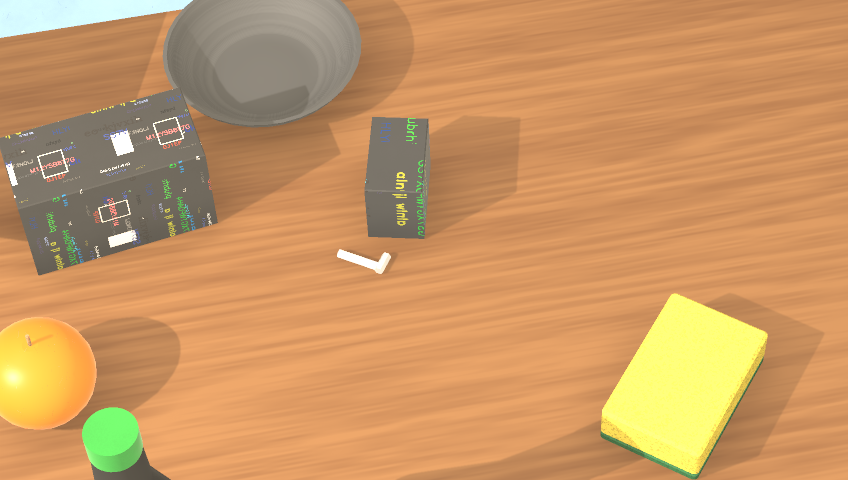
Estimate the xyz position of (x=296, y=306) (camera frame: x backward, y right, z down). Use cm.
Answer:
(-144.2, -8.7, 4.5)

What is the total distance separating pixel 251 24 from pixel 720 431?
0.484m

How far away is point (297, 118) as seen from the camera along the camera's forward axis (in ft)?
4.918

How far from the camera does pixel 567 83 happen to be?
155.2cm

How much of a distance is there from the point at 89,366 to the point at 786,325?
0.464m

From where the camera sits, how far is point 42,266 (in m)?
1.456

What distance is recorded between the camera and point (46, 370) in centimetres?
134.2

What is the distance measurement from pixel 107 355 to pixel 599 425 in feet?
1.095

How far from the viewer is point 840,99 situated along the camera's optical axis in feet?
5.037

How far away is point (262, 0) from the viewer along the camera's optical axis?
1584 millimetres

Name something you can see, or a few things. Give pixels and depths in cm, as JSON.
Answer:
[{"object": "box", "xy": [397, 177], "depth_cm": 143.6}, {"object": "bowl", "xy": [261, 58], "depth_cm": 157.0}]

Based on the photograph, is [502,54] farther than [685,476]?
Yes

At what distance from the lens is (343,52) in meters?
1.553

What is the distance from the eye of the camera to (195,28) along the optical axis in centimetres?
156.8

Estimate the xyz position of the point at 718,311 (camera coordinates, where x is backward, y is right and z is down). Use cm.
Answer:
(-139.3, 19.4, 4.7)

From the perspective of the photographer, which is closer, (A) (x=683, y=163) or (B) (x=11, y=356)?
(B) (x=11, y=356)

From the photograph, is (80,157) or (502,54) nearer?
(80,157)
